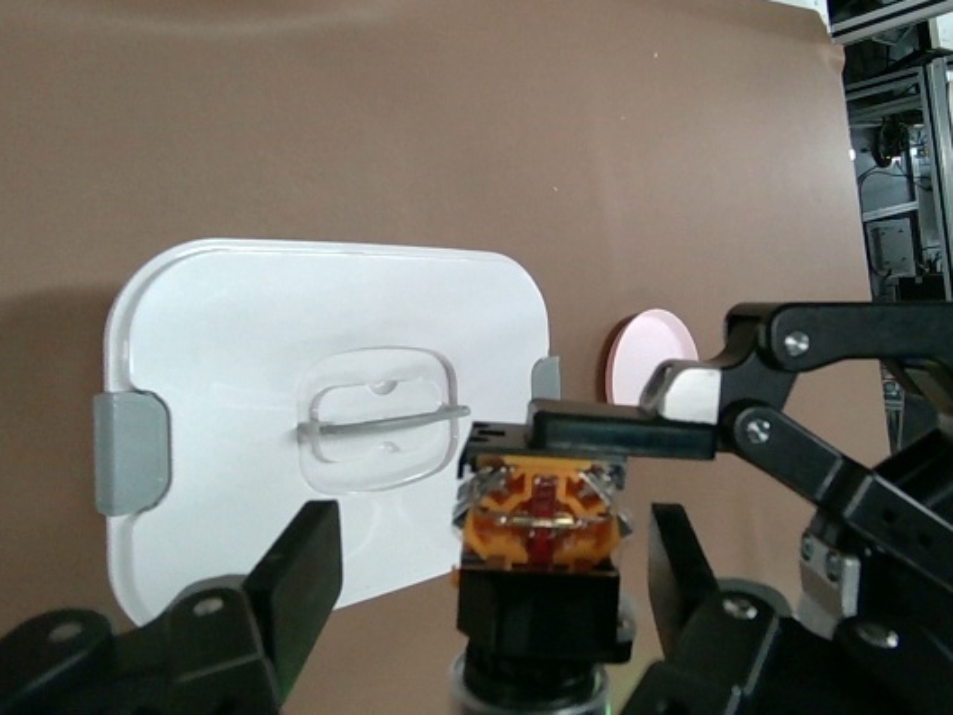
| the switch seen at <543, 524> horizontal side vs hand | Right |
